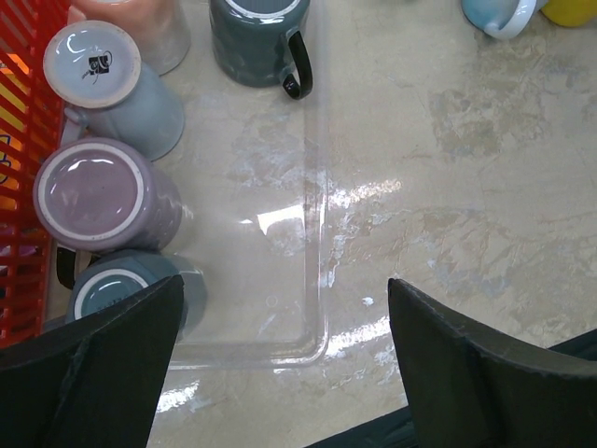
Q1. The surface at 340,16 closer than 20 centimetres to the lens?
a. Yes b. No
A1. b.

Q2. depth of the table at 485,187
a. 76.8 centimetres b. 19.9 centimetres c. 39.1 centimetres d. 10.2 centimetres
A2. c.

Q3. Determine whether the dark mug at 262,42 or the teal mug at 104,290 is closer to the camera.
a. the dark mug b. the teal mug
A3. b.

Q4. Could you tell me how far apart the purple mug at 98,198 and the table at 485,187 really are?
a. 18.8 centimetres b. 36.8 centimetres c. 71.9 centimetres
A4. b.

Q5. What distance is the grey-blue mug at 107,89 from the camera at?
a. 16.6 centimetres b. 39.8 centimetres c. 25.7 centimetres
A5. c.

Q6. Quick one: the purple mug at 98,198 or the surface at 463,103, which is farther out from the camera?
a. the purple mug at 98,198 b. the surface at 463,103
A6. b.

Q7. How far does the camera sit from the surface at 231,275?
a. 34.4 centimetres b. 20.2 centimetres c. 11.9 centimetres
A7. a.

